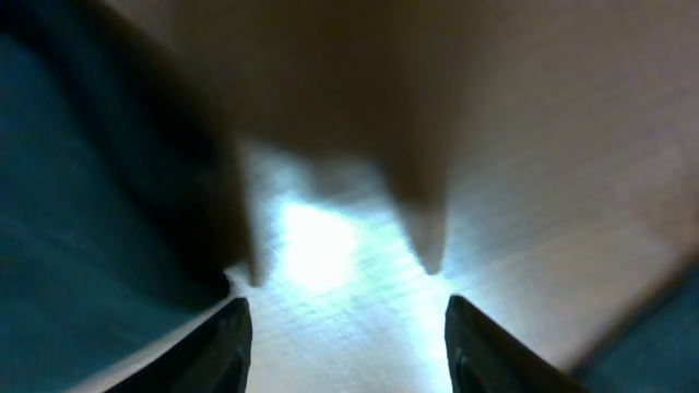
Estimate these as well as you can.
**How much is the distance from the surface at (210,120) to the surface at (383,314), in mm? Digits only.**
77

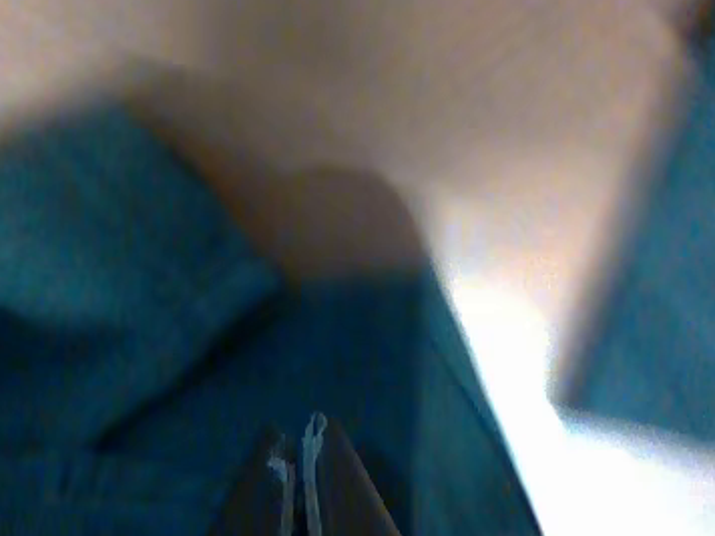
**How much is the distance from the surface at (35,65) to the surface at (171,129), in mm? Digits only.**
39

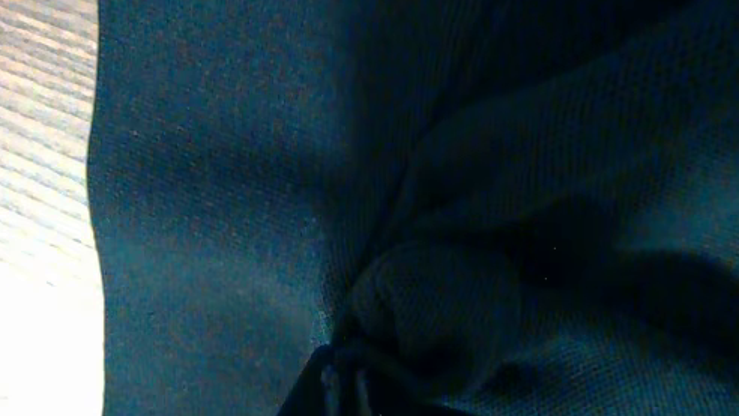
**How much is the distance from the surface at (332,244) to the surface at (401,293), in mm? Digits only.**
18

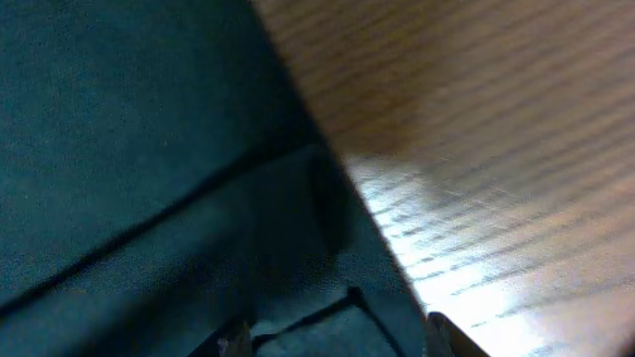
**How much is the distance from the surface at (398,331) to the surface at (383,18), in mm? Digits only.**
97

